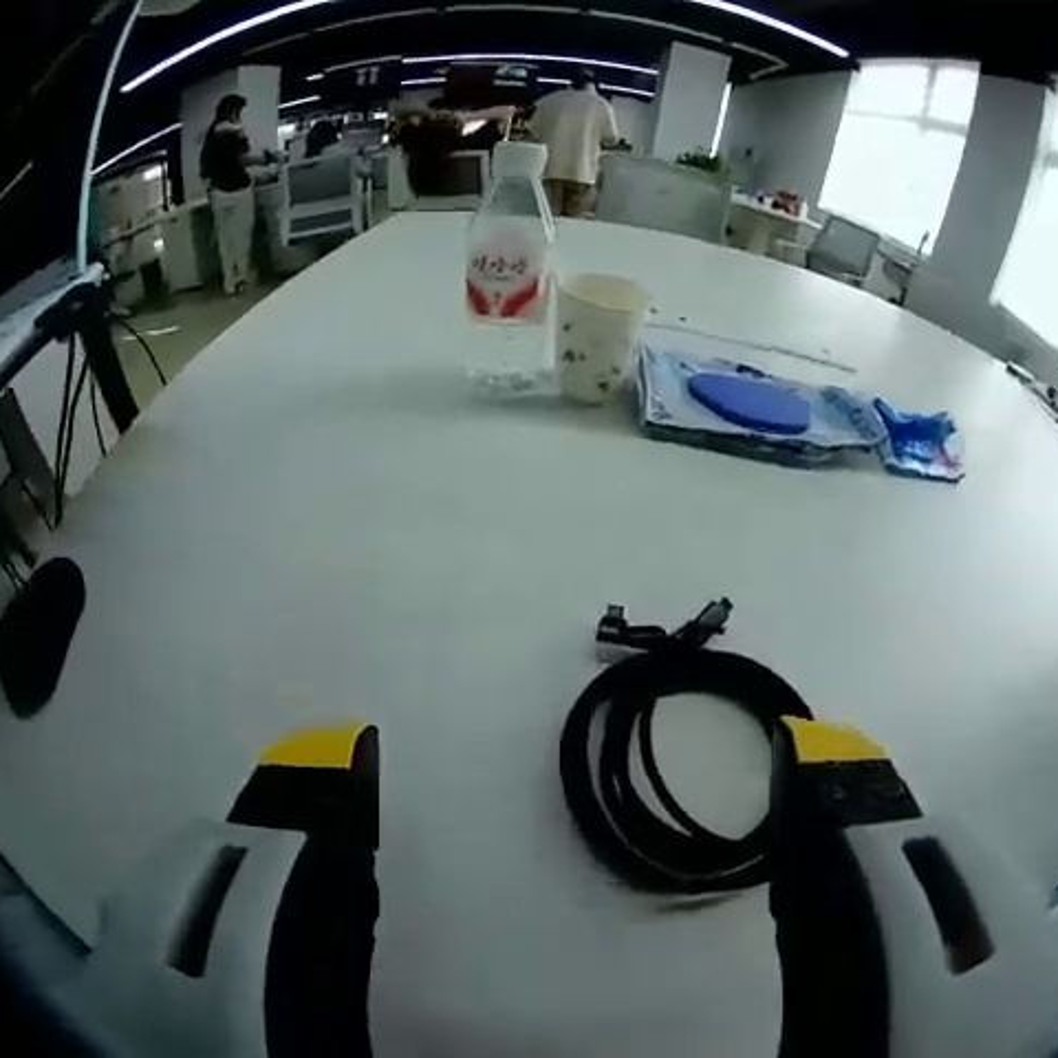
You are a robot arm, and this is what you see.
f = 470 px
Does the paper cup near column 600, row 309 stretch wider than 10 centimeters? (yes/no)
No
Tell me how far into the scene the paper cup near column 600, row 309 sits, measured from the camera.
26.1 centimeters
